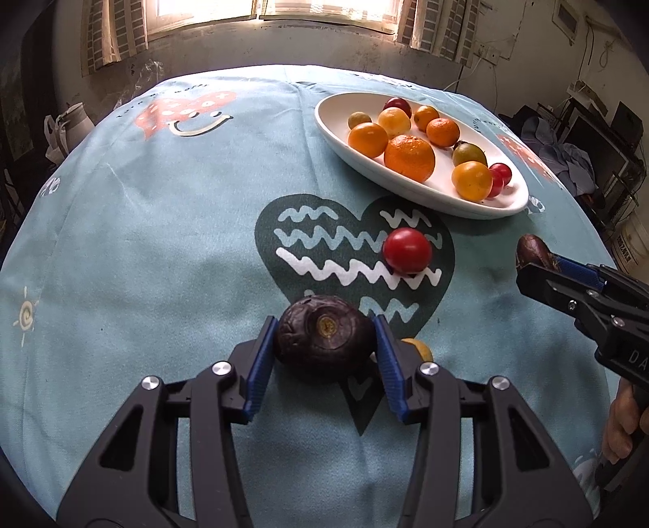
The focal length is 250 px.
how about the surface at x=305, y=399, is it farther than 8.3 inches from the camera no
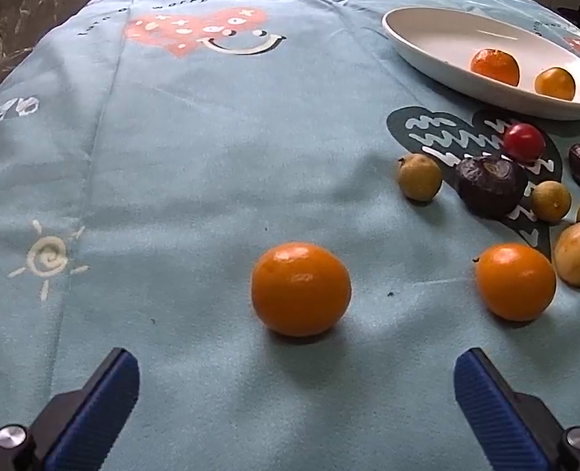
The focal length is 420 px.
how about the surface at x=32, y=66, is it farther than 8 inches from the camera yes
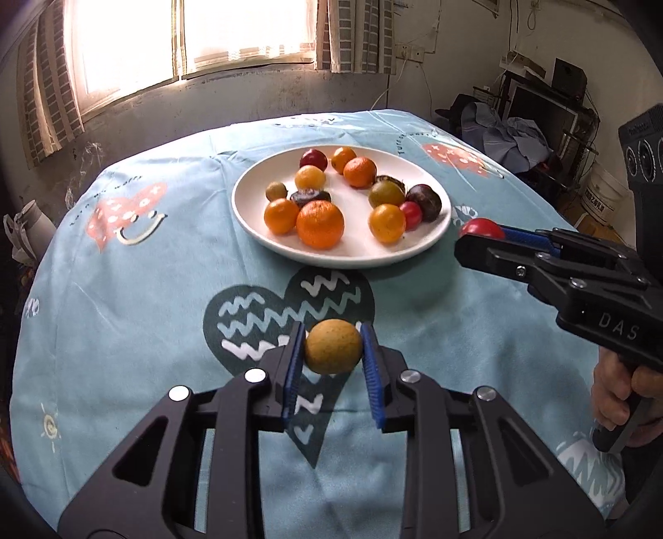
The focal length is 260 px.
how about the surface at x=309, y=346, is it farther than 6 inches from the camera no
